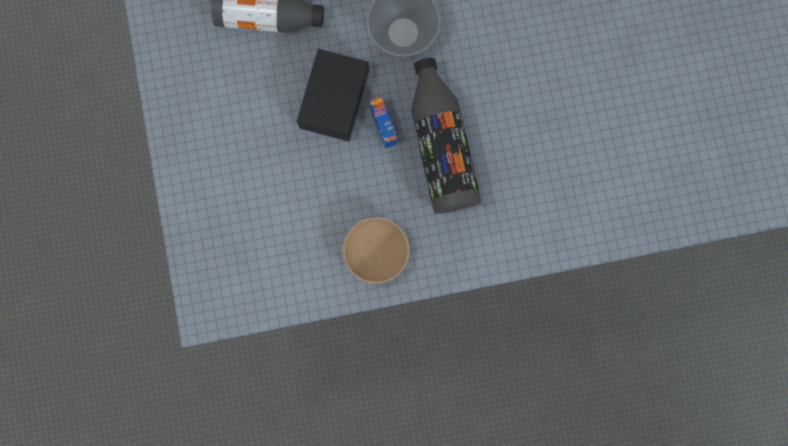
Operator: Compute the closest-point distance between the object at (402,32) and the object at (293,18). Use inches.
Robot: 2.5 in.
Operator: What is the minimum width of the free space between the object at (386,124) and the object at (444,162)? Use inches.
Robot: 1.0 in.
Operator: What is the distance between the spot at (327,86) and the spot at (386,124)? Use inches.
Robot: 3.7 in.
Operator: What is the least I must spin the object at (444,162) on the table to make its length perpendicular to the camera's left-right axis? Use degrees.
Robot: 12 degrees.
